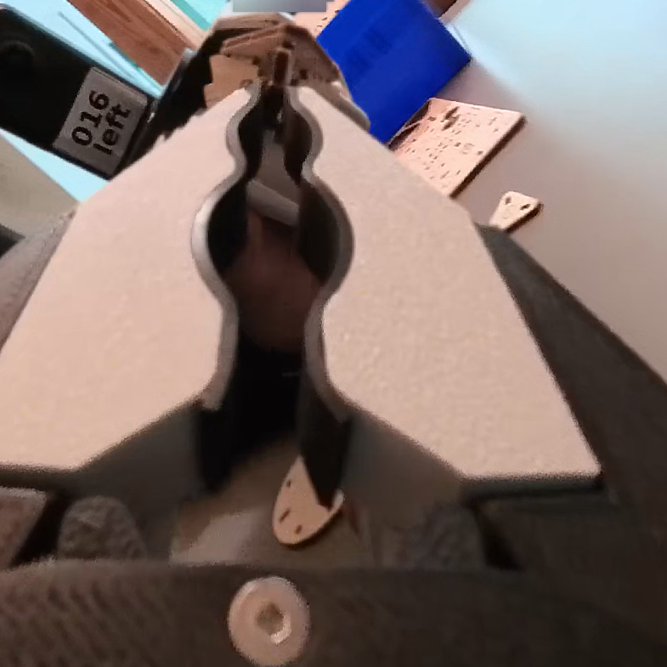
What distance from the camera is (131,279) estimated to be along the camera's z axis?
0.276ft

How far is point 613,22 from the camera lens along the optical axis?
13.51 inches

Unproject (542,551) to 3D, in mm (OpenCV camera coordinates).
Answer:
(17, 17, 67)

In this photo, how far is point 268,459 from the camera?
0.338 m

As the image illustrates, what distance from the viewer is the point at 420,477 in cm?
7.3

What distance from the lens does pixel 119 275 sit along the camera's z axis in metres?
0.084

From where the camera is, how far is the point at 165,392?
74 mm

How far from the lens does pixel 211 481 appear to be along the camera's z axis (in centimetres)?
37.8

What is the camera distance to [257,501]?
0.319 meters

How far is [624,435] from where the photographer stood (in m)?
0.075
